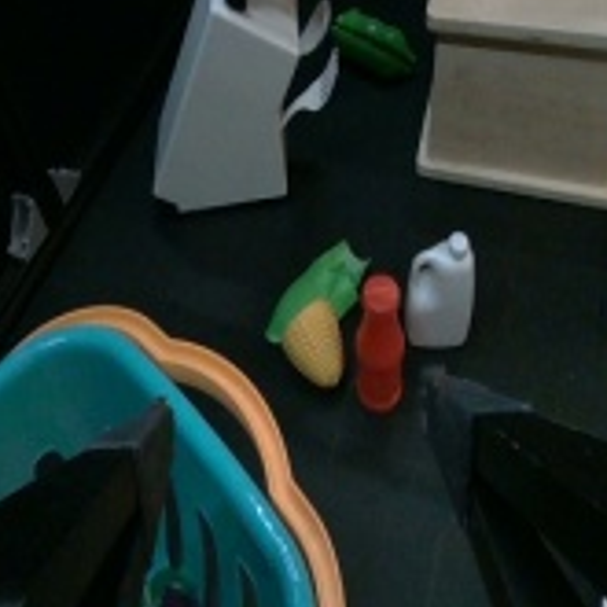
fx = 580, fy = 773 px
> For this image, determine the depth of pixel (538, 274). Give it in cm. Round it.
Pixel (538, 274) lies at roughly 37 cm from the camera.
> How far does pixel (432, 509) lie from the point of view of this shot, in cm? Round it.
Looking through the camera, pixel (432, 509) is about 29 cm away.
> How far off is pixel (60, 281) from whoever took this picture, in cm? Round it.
Pixel (60, 281) sits 39 cm from the camera.
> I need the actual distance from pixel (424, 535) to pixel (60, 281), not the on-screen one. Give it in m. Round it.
As the crow flies, pixel (424, 535) to pixel (60, 281) is 0.27 m.
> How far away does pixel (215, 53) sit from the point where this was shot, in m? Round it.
The distance between the lens and pixel (215, 53) is 0.35 m.
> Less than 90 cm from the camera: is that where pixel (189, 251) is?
yes
